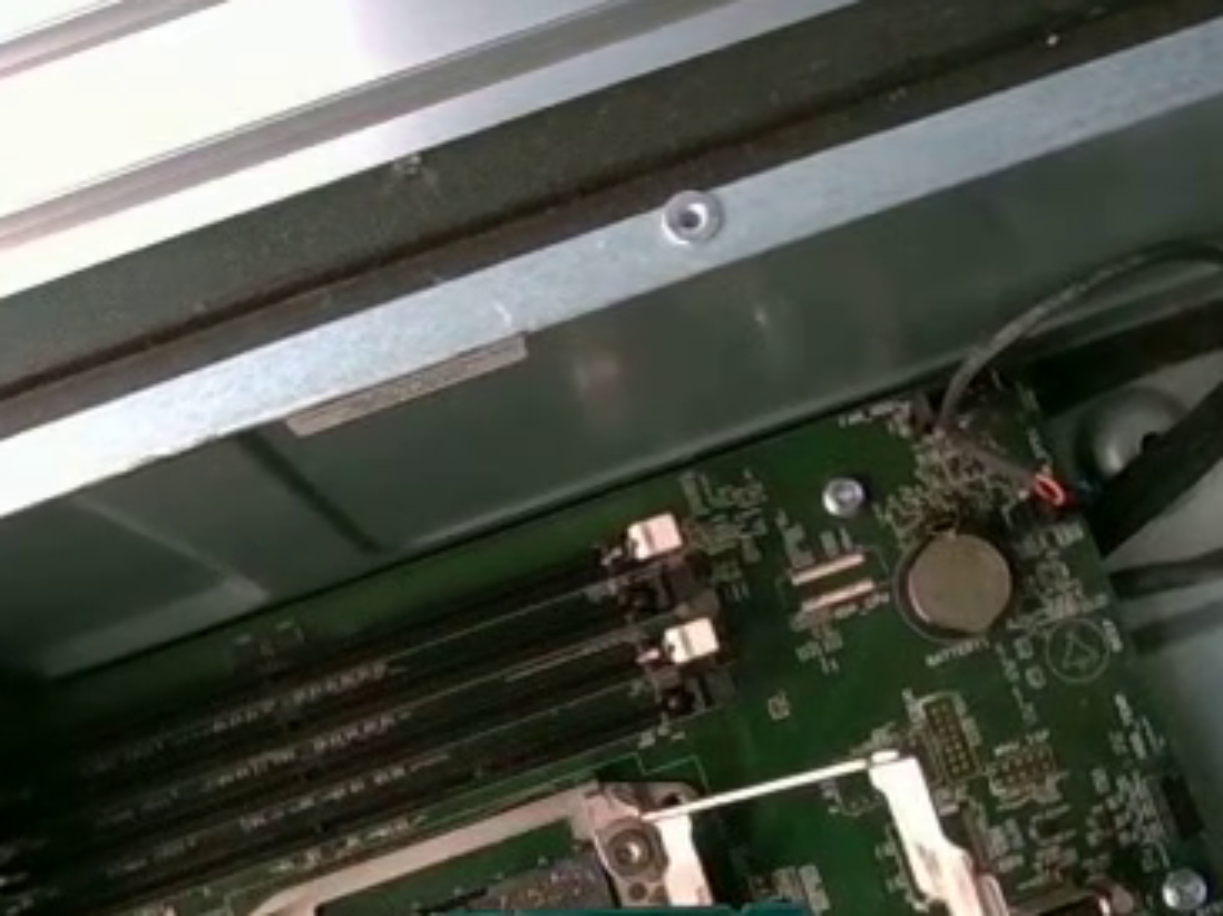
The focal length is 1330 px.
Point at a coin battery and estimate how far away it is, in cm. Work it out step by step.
Pixel: (947, 580)
Edges: (900, 585), (1014, 585)
Size in the image = 1014 − 900 = 114 px
Actual size ≈ 2.2 cm
Depth = focal length × actual size ÷ size in the image = 1330 × 2.2 ÷ 114 = 25.7 cm
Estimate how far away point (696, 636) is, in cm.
24.7
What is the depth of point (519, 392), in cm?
17.7
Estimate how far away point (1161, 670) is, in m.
0.274
